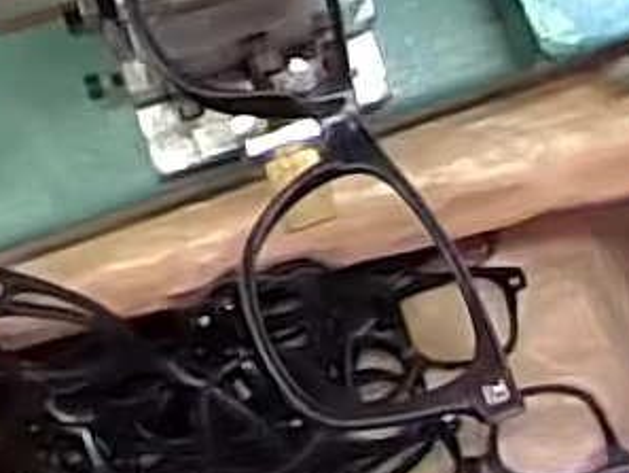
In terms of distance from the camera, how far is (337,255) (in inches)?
17.89

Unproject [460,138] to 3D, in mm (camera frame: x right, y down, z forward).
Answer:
(54, -36, 446)

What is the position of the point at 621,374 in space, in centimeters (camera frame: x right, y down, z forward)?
(14.4, 6.4, 57.0)

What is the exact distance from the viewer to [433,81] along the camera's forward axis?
16.42 inches

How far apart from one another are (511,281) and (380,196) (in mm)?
119

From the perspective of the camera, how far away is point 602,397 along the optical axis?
1.826ft

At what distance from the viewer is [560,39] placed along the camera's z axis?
39.1 cm

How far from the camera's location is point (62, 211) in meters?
0.400

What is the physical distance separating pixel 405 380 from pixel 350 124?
0.882ft

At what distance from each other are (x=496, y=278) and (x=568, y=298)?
0.152 feet

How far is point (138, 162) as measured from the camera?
1.304 ft

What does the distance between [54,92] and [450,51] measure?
0.138 meters

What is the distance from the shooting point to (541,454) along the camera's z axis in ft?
1.793

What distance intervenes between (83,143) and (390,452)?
213mm

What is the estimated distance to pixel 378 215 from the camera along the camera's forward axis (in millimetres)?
452

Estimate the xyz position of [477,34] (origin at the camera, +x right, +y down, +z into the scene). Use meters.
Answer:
(0.058, -0.071, 0.422)

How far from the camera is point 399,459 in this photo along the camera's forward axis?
1.748 feet
